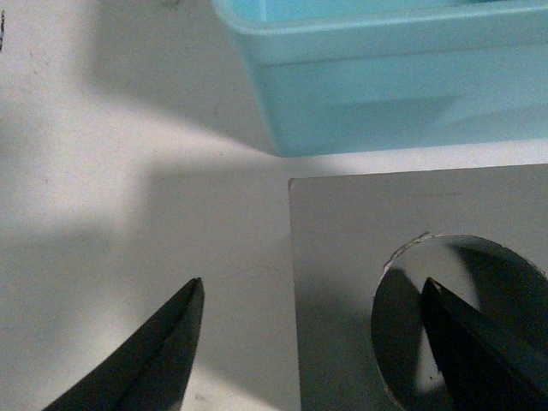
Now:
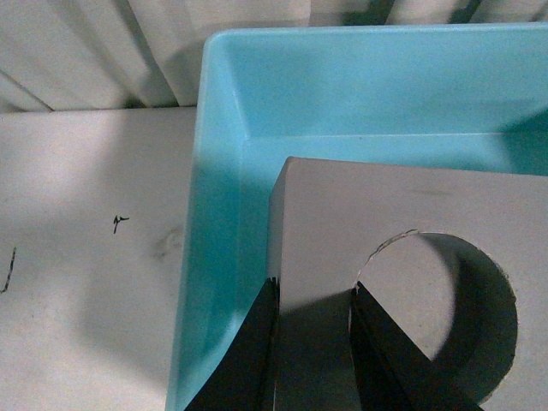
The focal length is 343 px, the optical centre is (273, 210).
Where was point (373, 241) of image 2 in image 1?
moved
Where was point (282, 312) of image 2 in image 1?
on the gripper
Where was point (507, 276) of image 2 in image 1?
moved
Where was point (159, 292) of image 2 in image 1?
[177, 35]
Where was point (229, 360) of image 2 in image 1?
on the gripper
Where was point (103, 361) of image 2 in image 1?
[122, 104]
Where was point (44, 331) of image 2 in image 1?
[52, 84]
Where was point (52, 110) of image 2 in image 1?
out of view
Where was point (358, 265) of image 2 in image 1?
moved
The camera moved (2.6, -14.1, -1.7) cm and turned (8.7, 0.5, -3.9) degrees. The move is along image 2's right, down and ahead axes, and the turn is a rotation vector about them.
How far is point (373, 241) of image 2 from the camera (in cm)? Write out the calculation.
Match in image 1: it moved, so can't triangulate
Estimated depth: about 9.6 cm
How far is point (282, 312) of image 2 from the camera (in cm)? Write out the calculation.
Match in image 1: it moves with the camera, so can't triangulate
Estimated depth: about 8.9 cm
